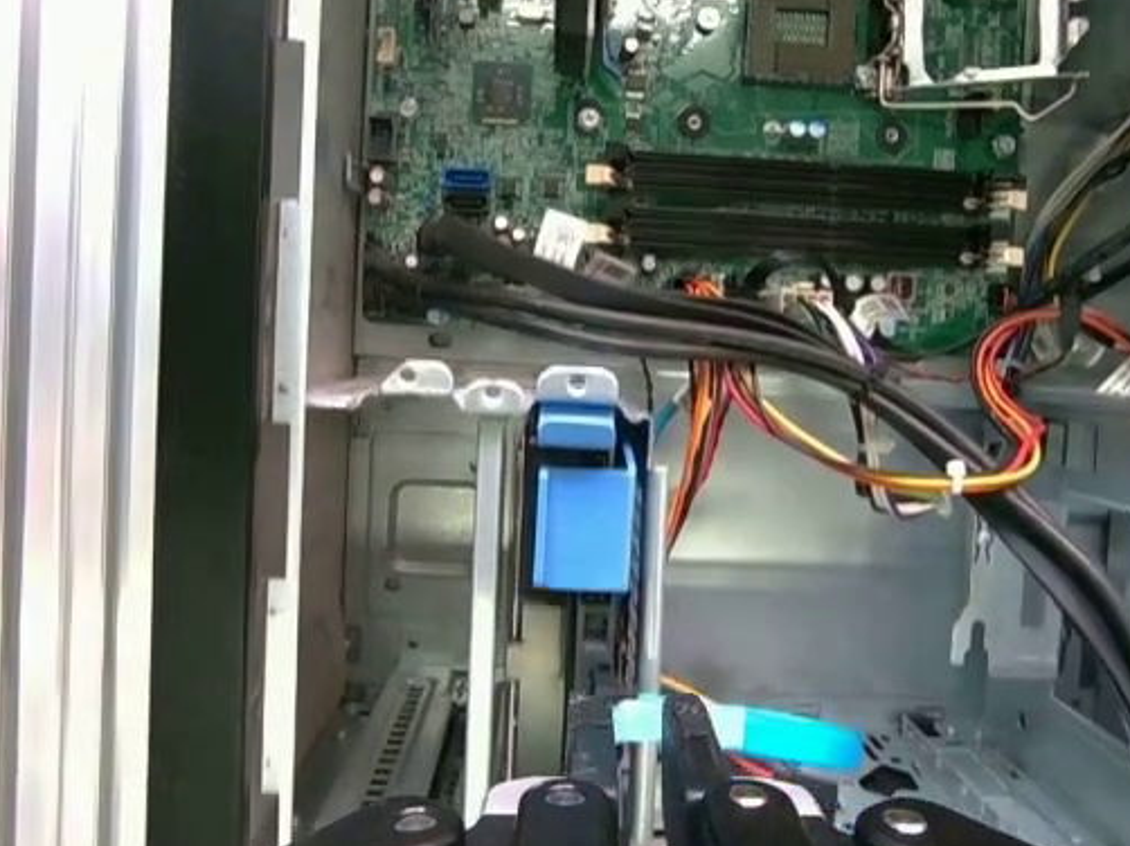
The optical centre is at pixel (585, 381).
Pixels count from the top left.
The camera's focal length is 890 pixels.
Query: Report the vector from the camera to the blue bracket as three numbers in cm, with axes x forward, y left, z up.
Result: (19.2, -0.1, -2.2)
